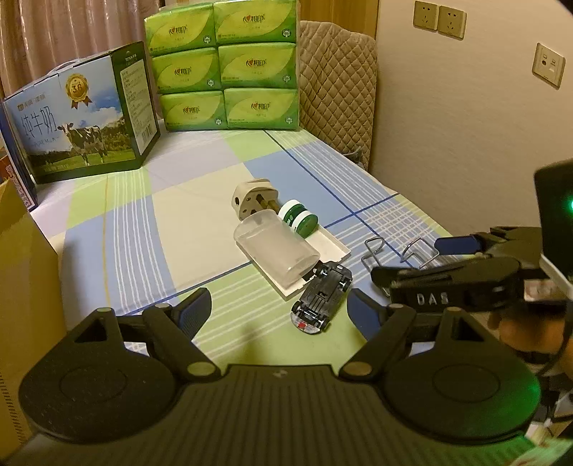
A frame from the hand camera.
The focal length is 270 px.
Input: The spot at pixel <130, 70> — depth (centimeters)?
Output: It's 31.6 centimeters away.
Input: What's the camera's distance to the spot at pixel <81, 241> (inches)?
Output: The spot at pixel <81, 241> sits about 11.1 inches away.
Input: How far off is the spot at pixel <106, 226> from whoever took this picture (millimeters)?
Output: Roughly 302 millimeters.
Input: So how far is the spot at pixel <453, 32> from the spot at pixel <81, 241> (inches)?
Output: Close to 36.7 inches.
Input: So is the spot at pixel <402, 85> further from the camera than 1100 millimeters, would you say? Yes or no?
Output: No.
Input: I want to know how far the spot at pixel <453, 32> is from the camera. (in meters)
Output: It's roughly 0.463 meters from the lens.
